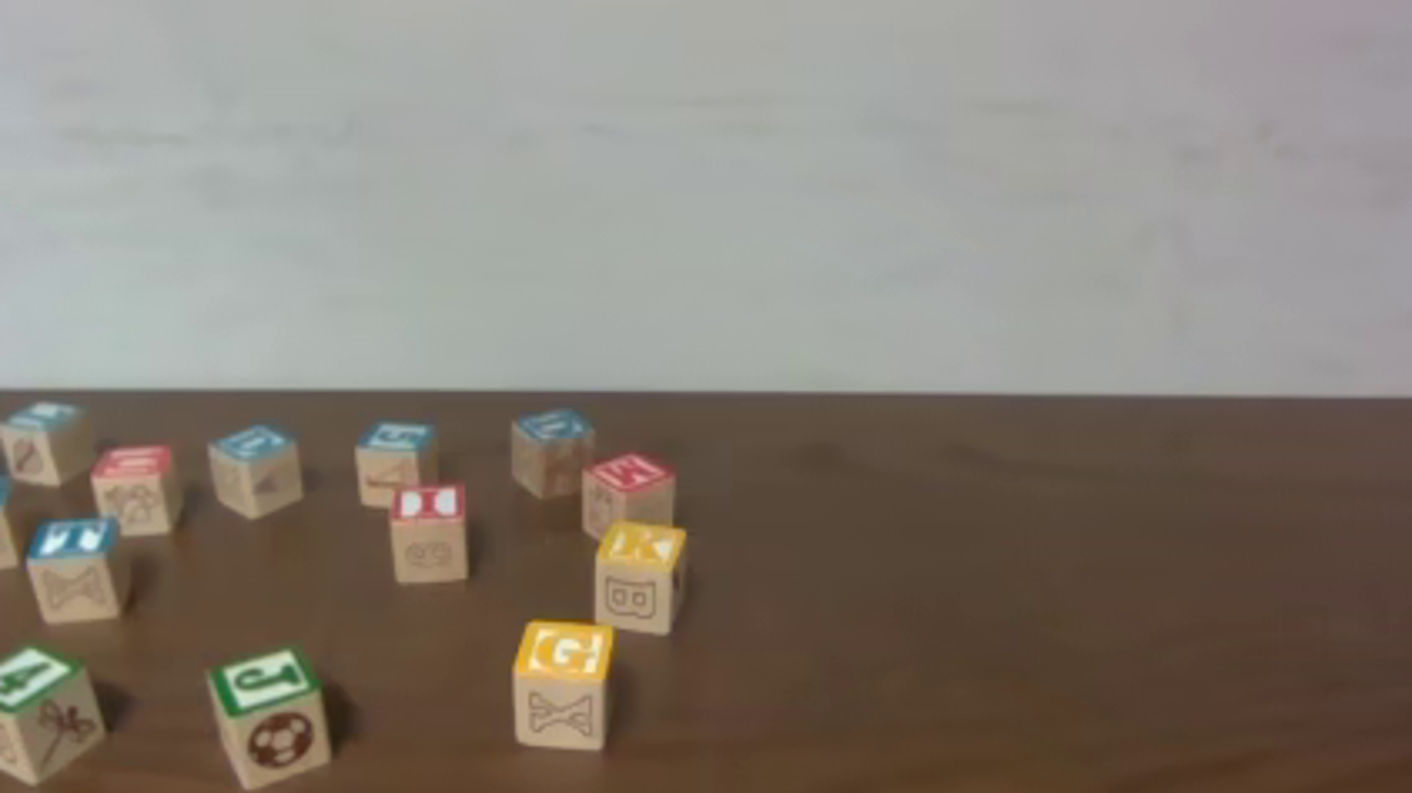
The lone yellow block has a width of 3 cm.
